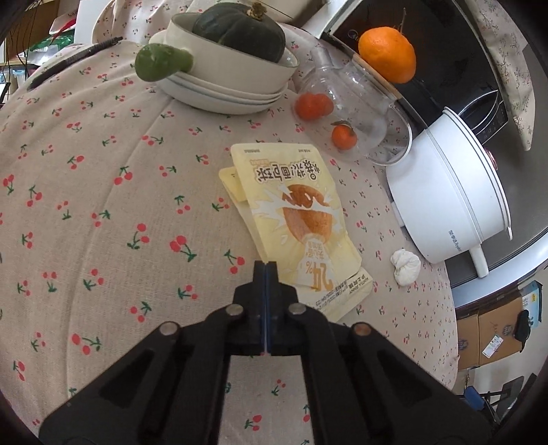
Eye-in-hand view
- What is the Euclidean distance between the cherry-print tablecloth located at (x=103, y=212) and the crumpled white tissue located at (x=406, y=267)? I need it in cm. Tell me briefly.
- Straight line: 29.3 centimetres.
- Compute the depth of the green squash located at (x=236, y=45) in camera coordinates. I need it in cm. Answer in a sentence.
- That's 13.7 centimetres.
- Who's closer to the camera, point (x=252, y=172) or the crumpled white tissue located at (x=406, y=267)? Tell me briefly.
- point (x=252, y=172)
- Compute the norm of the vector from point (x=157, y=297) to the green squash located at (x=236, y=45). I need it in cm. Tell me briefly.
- Straight line: 19.9 centimetres.
